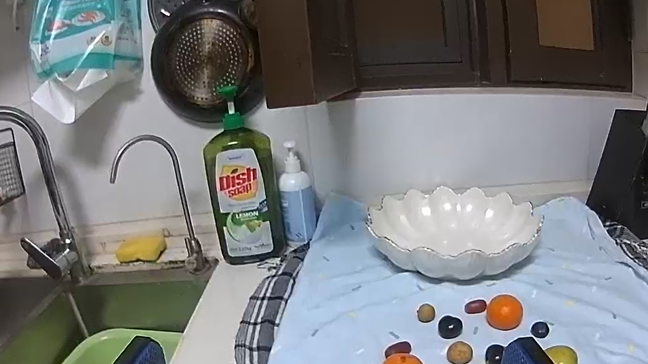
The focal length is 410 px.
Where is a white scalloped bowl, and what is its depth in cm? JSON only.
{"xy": [439, 235], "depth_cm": 70.0}
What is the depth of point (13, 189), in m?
0.722
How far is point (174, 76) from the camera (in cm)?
63.6
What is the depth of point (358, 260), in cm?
65.1
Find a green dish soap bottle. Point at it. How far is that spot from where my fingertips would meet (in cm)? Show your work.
Where the fingertips would meet: at (332, 329), depth ≈ 13.1 cm
Green dish soap bottle: at (240, 169), depth ≈ 62.4 cm
Ahead = object depth - fingertip depth = 62.4 - 13.1 = 49.3 cm
Right of the fingertips ≈ -14.5 cm
Down from the fingertips ≈ -12.0 cm
Straight-line distance = √(ahead² + right² + down²) = √(49.3² + (-14.5)² + (-12.0)²) = 52.8 cm
